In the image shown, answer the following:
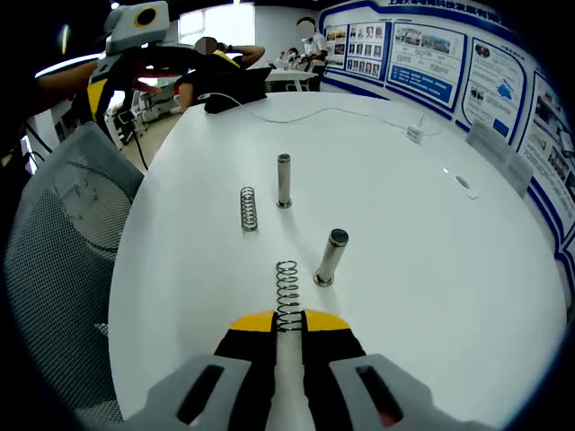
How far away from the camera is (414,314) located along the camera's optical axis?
4.85 inches

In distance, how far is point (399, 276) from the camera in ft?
0.489

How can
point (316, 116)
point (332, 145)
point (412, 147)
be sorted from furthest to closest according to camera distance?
1. point (316, 116)
2. point (412, 147)
3. point (332, 145)

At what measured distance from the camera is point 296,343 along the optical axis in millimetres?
115

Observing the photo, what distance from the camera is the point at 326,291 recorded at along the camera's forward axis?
0.142 meters

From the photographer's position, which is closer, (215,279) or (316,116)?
(215,279)

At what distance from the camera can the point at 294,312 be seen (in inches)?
5.09

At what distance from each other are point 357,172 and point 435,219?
12.9 centimetres

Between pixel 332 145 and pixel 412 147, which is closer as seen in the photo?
pixel 332 145

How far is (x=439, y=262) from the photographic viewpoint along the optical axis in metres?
0.156

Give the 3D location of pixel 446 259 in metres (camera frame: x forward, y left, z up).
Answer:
(0.158, -0.175, -0.041)

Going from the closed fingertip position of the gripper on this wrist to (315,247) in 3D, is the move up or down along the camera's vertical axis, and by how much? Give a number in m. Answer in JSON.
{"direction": "up", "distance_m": 0.039}

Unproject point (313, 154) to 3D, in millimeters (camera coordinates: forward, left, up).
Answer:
(279, -35, 104)

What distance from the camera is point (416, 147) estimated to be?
0.350 meters

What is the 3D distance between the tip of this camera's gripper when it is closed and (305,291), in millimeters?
20

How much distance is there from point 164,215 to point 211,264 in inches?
3.90

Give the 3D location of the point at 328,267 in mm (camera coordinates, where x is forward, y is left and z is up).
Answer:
(125, -26, -31)

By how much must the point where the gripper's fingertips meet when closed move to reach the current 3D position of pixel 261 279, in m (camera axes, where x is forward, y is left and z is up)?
(0.022, 0.027, 0.015)

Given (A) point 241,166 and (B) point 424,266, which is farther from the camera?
(A) point 241,166

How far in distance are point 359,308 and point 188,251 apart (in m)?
0.160

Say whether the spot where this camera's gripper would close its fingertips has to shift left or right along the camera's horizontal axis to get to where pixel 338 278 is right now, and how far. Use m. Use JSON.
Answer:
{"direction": "right", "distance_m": 0.035}

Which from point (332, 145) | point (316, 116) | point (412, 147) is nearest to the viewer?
point (332, 145)

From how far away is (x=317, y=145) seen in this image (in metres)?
0.304

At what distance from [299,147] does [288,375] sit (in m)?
0.301

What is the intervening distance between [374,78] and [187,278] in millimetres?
3318

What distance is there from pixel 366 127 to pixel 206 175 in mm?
377

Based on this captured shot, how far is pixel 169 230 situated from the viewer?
0.580ft
